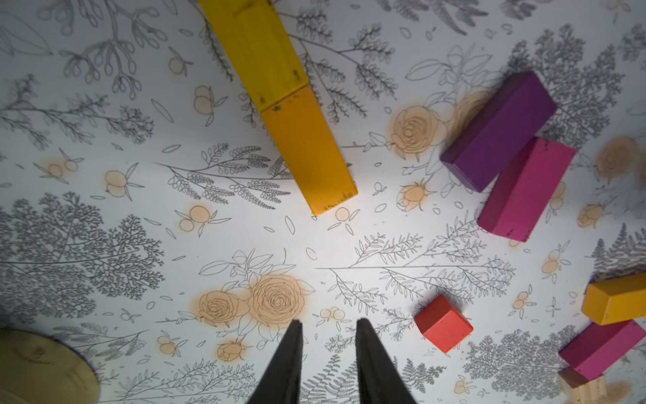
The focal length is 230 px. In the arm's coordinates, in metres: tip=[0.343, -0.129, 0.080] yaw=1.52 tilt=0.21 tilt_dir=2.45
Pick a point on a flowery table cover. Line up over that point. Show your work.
Flowery table cover: pixel (349, 237)
Where the gripper would land: (314, 250)
Gap right in the picture ≈ 0.025 m
Gap up in the picture ≈ 0.008 m
Picture right, in the arm's axes = (cos(yaw), sin(yaw)) = (cos(1.52), sin(1.52)) = (0.051, 0.999)
Picture up, in the arm's axes = (-sin(yaw), cos(yaw)) = (-0.999, 0.051)
Move = gap right * picture right + gap up * picture up = 0.025 * (0.051, 0.999) + 0.008 * (-0.999, 0.051) = (-0.007, 0.025) m
New position = tip + move = (0.343, -0.129) + (-0.007, 0.025) = (0.336, -0.104) m
Distance to move = sqrt((-0.007)^2 + 0.025^2) = 0.026 m
Lined up already (within 0.02 m)? 0.026 >= 0.02, so no
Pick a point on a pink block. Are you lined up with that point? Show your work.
Pink block: pixel (524, 189)
Where the gripper would land: (314, 250)
Gap right in the picture ≈ 0.128 m
Gap up in the picture ≈ 0.042 m
Picture right, in the arm's axes = (cos(yaw), sin(yaw)) = (cos(1.52), sin(1.52)) = (0.051, 0.999)
Picture up, in the arm's axes = (-sin(yaw), cos(yaw)) = (-0.999, 0.051)
Move = gap right * picture right + gap up * picture up = 0.128 * (0.051, 0.999) + 0.042 * (-0.999, 0.051) = (-0.035, 0.130) m
New position = tip + move = (0.343, -0.129) + (-0.035, 0.130) = (0.308, 0.001) m
Distance to move = sqrt((-0.035)^2 + 0.130^2) = 0.135 m
Lined up (within 0.02 m)? 0.135 >= 0.02, so no
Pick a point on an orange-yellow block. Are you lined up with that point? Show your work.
Orange-yellow block: pixel (307, 150)
Where the gripper would land: (314, 250)
Gap right in the picture ≈ -0.003 m
Gap up in the picture ≈ 0.065 m
Picture right, in the arm's axes = (cos(yaw), sin(yaw)) = (cos(1.52), sin(1.52)) = (0.051, 0.999)
Picture up, in the arm's axes = (-sin(yaw), cos(yaw)) = (-0.999, 0.051)
Move = gap right * picture right + gap up * picture up = -0.003 * (0.051, 0.999) + 0.065 * (-0.999, 0.051) = (-0.065, 0.000) m
New position = tip + move = (0.343, -0.129) + (-0.065, 0.000) = (0.278, -0.129) m
Distance to move = sqrt((-0.065)^2 + 0.000^2) = 0.065 m
Lined up (within 0.02 m)? 0.065 >= 0.02, so no
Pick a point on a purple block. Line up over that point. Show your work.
Purple block: pixel (500, 129)
Where the gripper would land: (314, 250)
Gap right in the picture ≈ 0.104 m
Gap up in the picture ≈ 0.074 m
Picture right, in the arm's axes = (cos(yaw), sin(yaw)) = (cos(1.52), sin(1.52)) = (0.051, 0.999)
Picture up, in the arm's axes = (-sin(yaw), cos(yaw)) = (-0.999, 0.051)
Move = gap right * picture right + gap up * picture up = 0.104 * (0.051, 0.999) + 0.074 * (-0.999, 0.051) = (-0.069, 0.108) m
New position = tip + move = (0.343, -0.129) + (-0.069, 0.108) = (0.274, -0.021) m
Distance to move = sqrt((-0.069)^2 + 0.108^2) = 0.128 m
Lined up already (within 0.02 m)? 0.128 >= 0.02, so no
